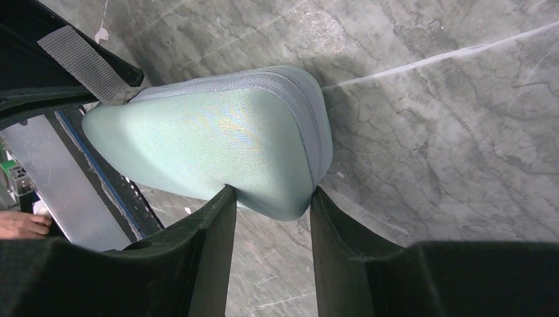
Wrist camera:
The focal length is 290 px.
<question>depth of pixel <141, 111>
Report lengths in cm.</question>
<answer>15.8</answer>
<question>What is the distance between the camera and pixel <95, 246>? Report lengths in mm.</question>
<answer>570</answer>
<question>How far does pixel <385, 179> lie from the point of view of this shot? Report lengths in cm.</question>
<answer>14.7</answer>
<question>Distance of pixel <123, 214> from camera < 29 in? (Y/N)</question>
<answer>Y.</answer>
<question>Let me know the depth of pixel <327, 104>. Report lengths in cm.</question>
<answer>15.0</answer>
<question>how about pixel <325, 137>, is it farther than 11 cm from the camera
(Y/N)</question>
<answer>Y.</answer>
